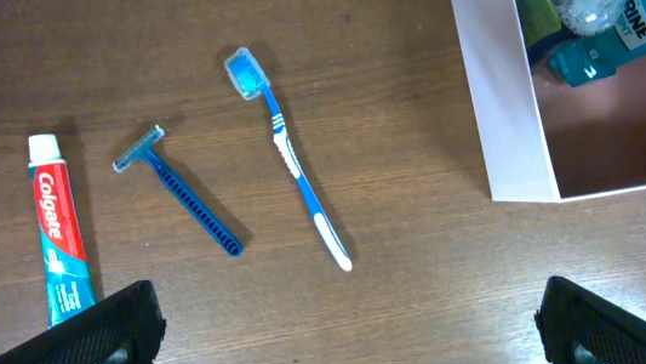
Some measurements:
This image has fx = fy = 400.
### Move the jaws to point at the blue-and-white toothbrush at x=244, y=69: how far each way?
Move the gripper 8.5 centimetres left and 0.2 centimetres up.

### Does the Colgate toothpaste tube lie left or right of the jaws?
I'm going with left.

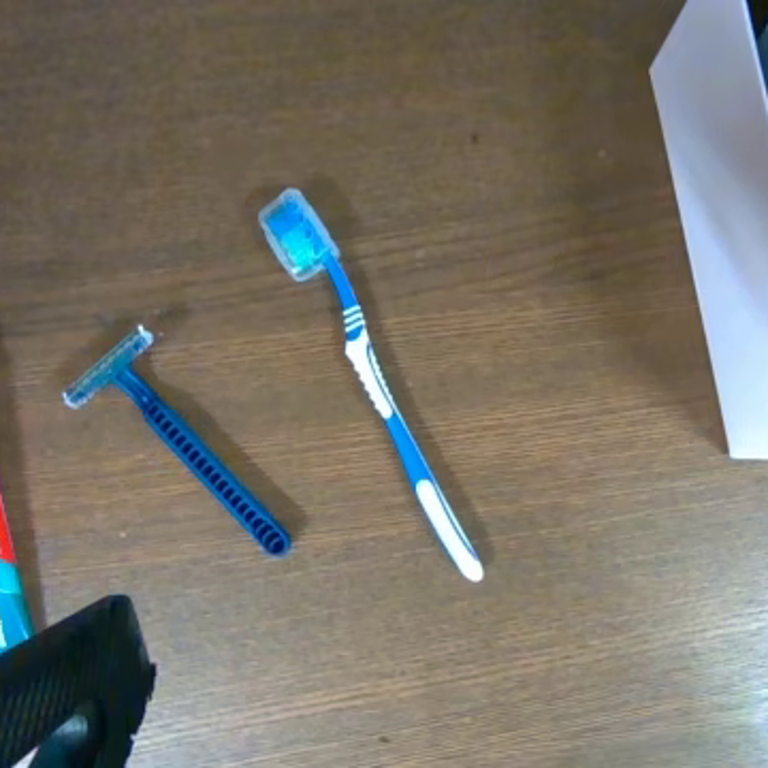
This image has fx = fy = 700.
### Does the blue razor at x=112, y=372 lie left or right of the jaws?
I'm going with left.

